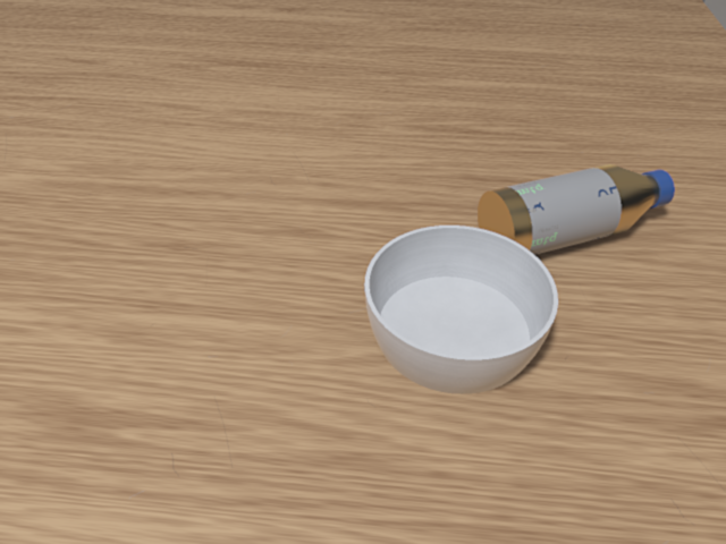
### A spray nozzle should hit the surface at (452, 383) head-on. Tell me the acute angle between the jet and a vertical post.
Approx. 76 deg

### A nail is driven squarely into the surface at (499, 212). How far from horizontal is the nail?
Approx. 0 deg

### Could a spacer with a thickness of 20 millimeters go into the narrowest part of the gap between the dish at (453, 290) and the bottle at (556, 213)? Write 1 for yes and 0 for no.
0

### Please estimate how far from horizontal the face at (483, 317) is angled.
Approx. 0 deg

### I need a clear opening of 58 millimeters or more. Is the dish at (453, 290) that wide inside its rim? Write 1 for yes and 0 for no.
1

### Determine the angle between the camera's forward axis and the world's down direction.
Approx. 47 deg

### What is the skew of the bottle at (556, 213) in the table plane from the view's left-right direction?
Approx. 20 deg

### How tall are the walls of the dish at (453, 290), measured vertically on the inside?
Approx. 41 millimeters

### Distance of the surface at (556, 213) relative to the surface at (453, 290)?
Approx. 95 millimeters

